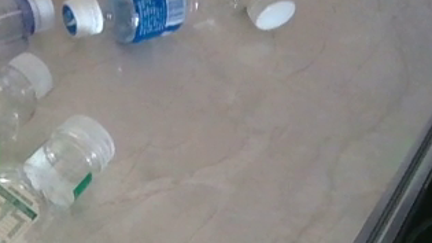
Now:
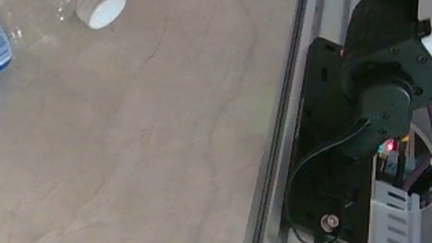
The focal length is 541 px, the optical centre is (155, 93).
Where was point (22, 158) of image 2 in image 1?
[163, 110]
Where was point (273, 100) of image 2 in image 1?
[409, 148]
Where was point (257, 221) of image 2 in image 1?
out of view
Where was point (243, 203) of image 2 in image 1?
[352, 226]
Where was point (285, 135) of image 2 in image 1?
[413, 183]
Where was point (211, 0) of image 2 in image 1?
[372, 43]
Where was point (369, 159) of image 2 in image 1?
out of view
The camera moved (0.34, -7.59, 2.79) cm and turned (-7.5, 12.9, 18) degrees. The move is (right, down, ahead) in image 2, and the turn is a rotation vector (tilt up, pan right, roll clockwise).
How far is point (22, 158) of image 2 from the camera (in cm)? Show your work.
Same point in image 1: (163, 110)
Lens distortion: small
Without the rotation = (163, 110) rotated by (7.5, -12.9, -18) degrees = (35, 56)
Disparity in y = 56 − 158 = -102 px
Pixels from centre = 56 − 93 = -37 px
Depth = (focal length × move down − pixels from centre × move ahead) ÷ disparity = (541 × (-7.59) − (-37) × 2.79) ÷ (-102) = (-4106.19 − (-103.23)) ÷ (-102) = -4002.96 ÷ (-102) = 39.2 cm
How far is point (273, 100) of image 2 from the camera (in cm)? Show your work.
Same point in image 1: (409, 148)
Lens distortion: small
Without the rotation = (409, 148) rotated by (7.5, -12.9, -18) degrees = (268, 19)
Disparity in y = 19 − 100 = -81 px
Pixels from centre = 19 − 93 = -74 px
Depth = (focal length × move down − pixels from centre × move ahead) ÷ disparity = (541 × (-7.59) − (-74) × 2.79) ÷ (-81) = (-4106.19 − (-206.46)) ÷ (-81) = -3899.73 ÷ (-81) = 48.1 cm
